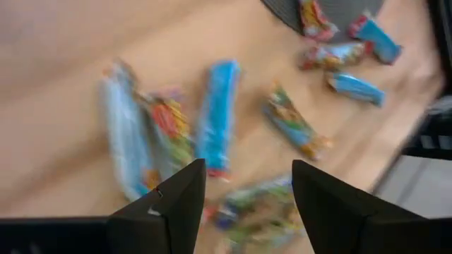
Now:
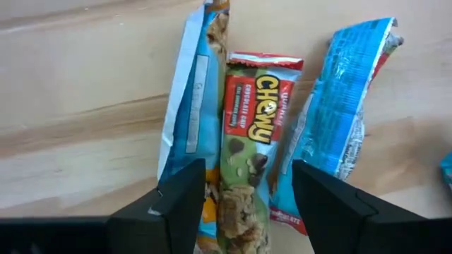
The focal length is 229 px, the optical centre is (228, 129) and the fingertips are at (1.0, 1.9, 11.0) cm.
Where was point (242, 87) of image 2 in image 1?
[163, 112]
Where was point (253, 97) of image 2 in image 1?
[171, 116]
